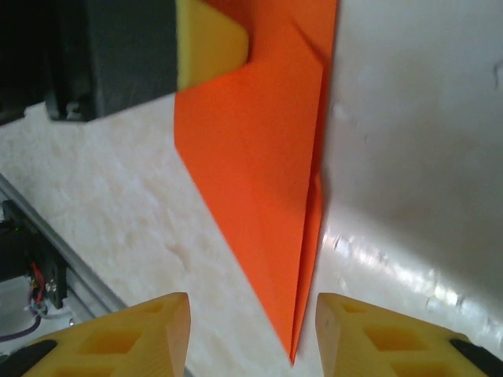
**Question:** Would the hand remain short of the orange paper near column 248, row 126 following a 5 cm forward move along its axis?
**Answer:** Yes.

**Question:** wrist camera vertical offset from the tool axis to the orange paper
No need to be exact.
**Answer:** Up by 4 cm.

